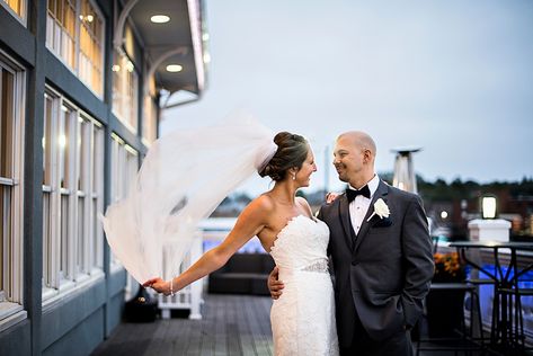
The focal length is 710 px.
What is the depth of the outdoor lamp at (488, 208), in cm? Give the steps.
Edge pixels: (488, 195), (488, 219)
Real size ≈ 23.0 cm
Size in the image = 219 - 195 = 24 px
Depth = focal length * real size / size in the image = 710 * 23.0 / 24 = 680.4 cm
